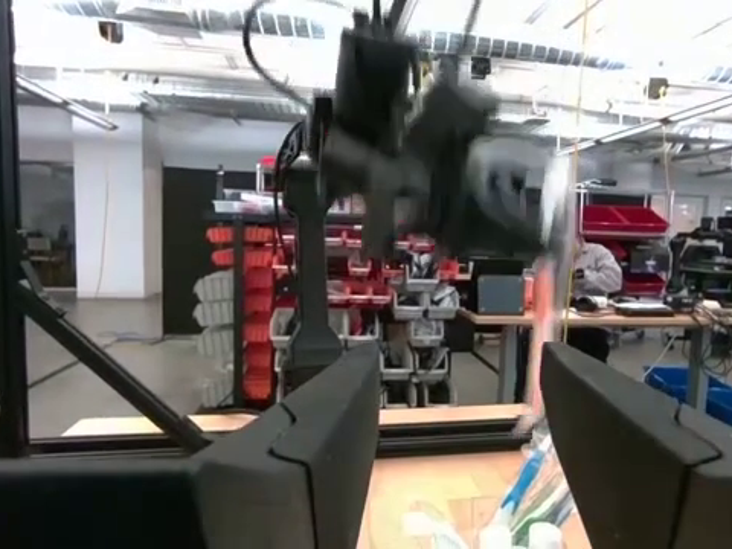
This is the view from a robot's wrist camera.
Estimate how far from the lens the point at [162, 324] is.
That's 4.70 m.
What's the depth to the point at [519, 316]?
Close to 2.23 m.
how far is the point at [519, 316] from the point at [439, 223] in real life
I'd say 2.03 m.
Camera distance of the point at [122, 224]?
Roughly 5.11 m.
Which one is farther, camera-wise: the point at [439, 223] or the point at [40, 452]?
I think the point at [40, 452].
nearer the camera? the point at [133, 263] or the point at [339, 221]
The point at [339, 221] is nearer.
